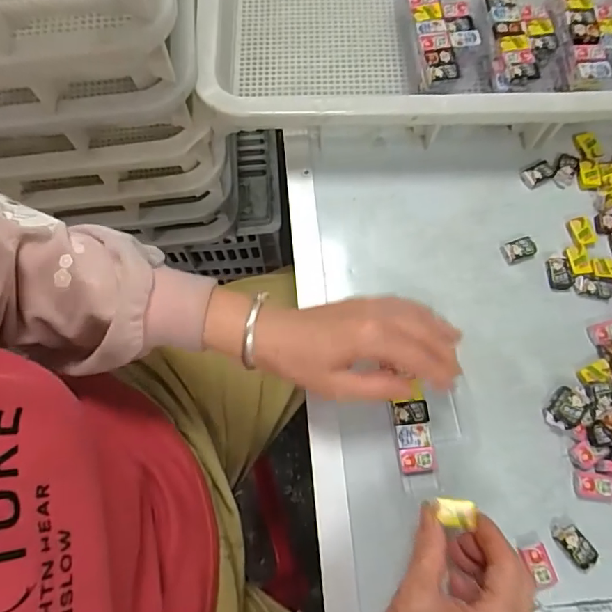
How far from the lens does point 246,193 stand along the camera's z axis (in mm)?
724

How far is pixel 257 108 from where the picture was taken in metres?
0.411

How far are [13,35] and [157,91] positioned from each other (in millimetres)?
104

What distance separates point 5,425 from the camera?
0.213m

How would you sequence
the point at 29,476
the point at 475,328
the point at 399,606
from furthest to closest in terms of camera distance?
the point at 475,328, the point at 399,606, the point at 29,476

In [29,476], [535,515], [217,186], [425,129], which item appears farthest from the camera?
[217,186]

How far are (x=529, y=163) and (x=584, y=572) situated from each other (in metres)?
0.342

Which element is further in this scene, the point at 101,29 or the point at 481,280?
the point at 481,280

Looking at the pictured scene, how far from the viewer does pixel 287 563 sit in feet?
2.985

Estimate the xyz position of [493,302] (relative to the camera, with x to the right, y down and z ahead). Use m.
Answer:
(0.161, -0.003, 0.427)

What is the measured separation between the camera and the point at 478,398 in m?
0.399

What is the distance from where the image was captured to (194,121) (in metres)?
0.451

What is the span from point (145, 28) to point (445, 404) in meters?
0.357

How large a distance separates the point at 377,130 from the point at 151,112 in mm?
211

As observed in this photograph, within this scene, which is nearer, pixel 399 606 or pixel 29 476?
pixel 29 476

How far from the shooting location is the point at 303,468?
3.200 ft

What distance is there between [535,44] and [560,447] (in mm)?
348

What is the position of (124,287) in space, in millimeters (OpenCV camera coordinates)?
(-117, -12, 317)

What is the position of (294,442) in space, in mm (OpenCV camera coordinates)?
(-24, 270, 993)

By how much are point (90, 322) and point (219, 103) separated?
215 millimetres

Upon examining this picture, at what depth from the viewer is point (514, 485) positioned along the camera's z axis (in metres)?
0.380

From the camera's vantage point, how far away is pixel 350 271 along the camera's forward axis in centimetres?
43.9

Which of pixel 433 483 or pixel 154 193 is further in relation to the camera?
pixel 154 193
